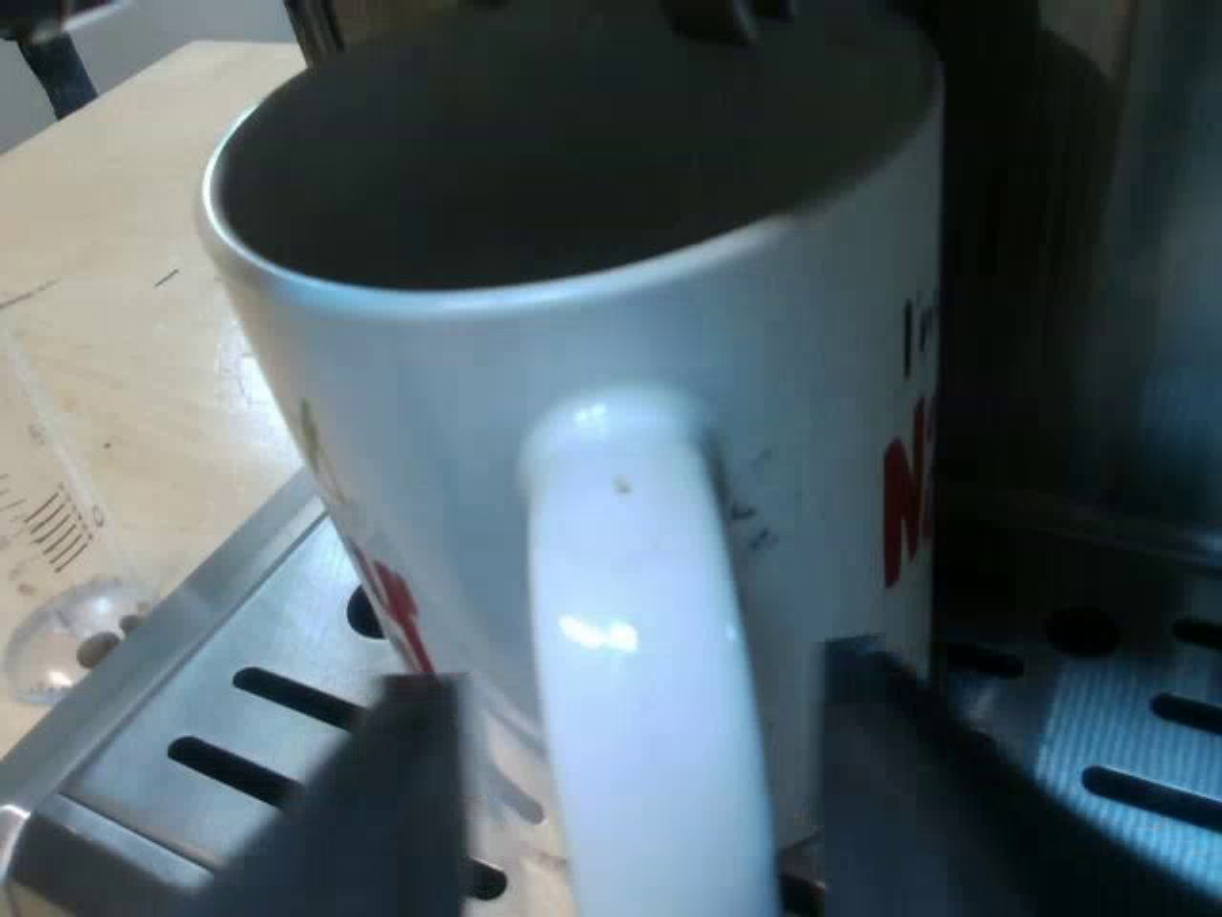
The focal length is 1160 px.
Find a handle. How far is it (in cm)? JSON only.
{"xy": [640, 612], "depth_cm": 9.0}
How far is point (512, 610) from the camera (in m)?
0.13
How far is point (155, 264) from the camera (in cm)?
45.4
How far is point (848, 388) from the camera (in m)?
0.12
